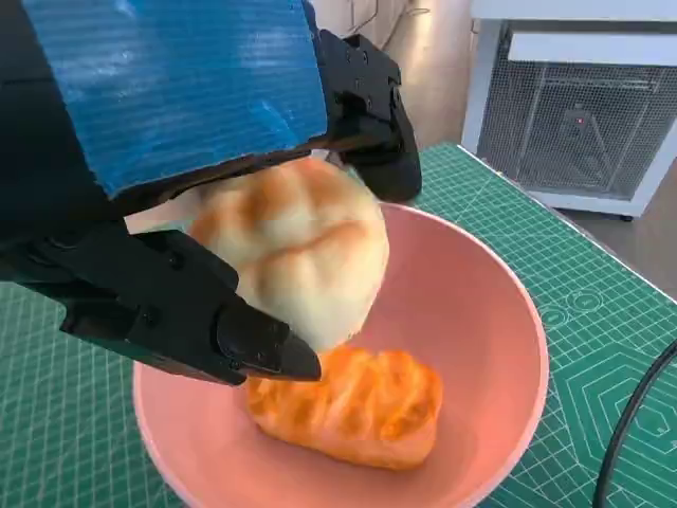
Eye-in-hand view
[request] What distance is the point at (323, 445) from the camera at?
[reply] 20.5 cm
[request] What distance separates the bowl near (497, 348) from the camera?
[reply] 22.3 cm
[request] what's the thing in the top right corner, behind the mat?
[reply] white-framed unit with dark mesh panel
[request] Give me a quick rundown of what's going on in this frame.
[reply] A black gripper with blue tape on it is holding a pale, browned bun over a pink bowl. An orange-brown bread-like piece is already in the bowl, which sits on a green gridded mat. Behind the mat there's a floor and a white-framed unit with a mesh panel.
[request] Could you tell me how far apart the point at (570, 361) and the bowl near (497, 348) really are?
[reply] 10.5 cm
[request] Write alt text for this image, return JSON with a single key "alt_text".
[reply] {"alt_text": "Black gripper with blue tape holding a bread-like item above a pink bowl that has another bread-like item in it, on a green cutting mat."}
